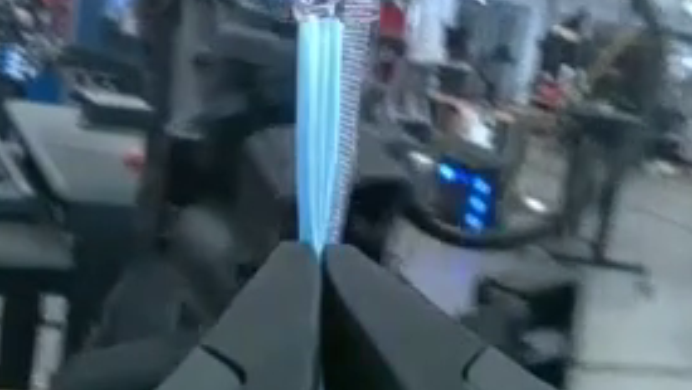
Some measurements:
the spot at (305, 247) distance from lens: 10.5cm
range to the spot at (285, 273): 9.5cm
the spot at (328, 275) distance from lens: 9.7cm
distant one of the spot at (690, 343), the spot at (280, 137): the spot at (690, 343)
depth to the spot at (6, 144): 127.3cm
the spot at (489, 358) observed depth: 7.6cm
